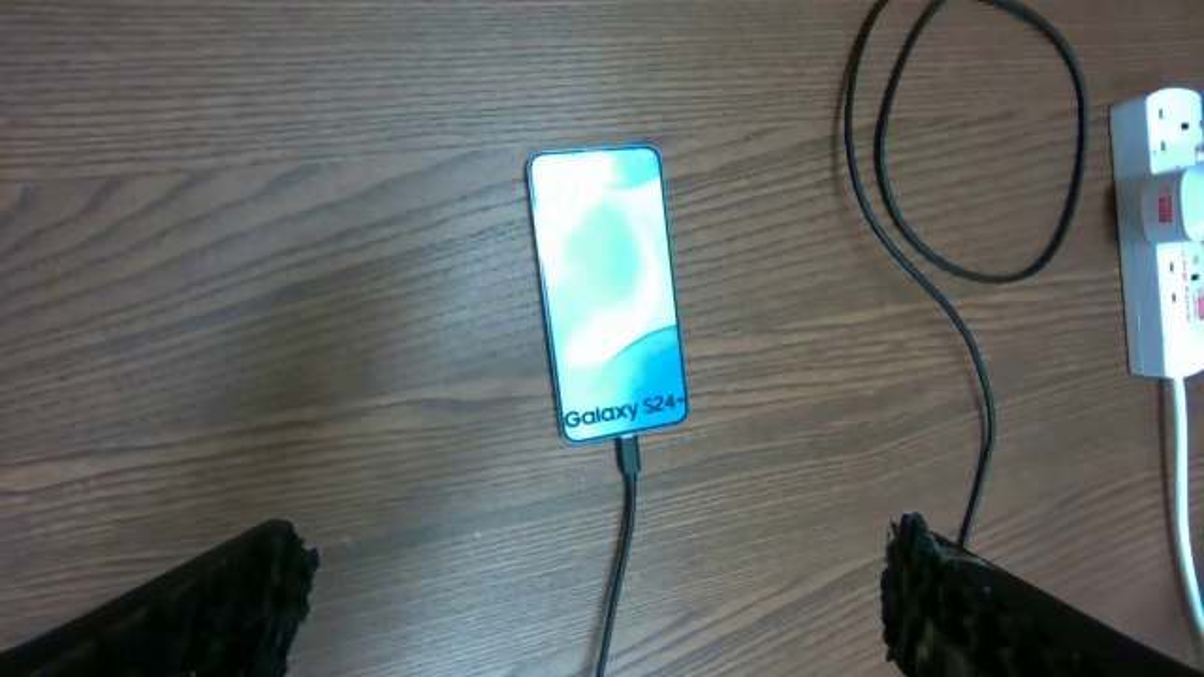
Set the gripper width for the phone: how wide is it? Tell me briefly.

Probably around 7.3 centimeters.

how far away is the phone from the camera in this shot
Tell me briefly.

The camera is 33.2 centimeters from the phone.

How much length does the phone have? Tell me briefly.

Around 15.7 centimeters, longest side.

